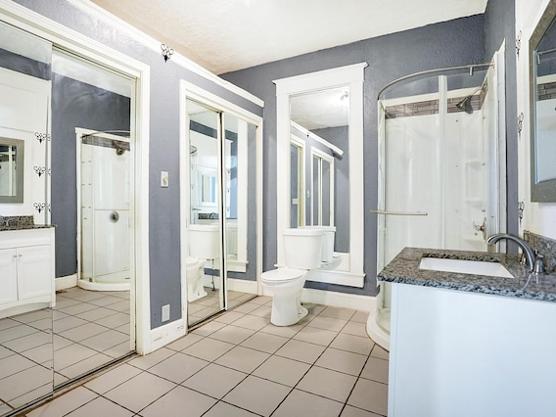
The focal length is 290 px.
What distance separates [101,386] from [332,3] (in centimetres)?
313

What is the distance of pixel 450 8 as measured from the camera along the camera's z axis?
2486 mm

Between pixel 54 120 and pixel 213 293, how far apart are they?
210cm

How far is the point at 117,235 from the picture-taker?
10.9 feet

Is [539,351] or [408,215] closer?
[539,351]

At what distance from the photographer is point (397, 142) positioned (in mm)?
2492

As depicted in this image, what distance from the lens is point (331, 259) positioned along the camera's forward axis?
3085mm

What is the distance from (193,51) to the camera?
3.10 meters

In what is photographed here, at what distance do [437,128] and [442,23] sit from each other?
3.81ft

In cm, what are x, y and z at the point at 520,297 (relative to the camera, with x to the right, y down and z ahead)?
(69, 25, 86)

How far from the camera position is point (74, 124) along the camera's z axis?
2.66 metres

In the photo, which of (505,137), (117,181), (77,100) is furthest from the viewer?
(117,181)

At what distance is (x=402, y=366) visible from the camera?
3.31 ft

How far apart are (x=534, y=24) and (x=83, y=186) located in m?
3.39

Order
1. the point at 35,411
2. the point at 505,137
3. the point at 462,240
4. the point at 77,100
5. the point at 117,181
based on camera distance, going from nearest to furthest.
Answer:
the point at 35,411 < the point at 505,137 < the point at 462,240 < the point at 77,100 < the point at 117,181

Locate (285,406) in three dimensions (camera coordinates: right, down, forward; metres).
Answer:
(0.04, 1.03, 1.52)

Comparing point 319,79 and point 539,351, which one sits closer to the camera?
point 539,351

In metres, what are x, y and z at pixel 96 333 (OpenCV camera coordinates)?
(-1.44, 0.99, 2.27)

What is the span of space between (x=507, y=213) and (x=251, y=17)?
2.45 meters

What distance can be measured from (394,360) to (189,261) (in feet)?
7.46

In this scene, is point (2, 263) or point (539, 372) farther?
point (2, 263)

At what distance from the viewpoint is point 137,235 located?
203 cm

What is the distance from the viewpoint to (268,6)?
238cm
